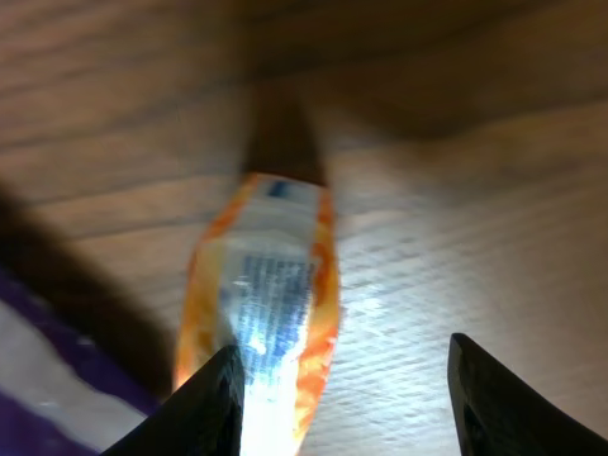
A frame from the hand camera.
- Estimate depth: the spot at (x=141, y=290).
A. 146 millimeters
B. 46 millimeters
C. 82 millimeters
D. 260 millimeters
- A. 146 millimeters
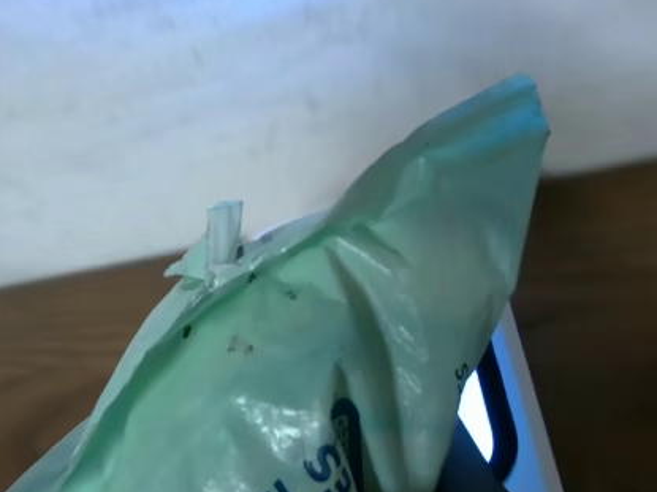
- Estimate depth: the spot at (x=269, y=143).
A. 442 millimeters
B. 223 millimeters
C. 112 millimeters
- B. 223 millimeters
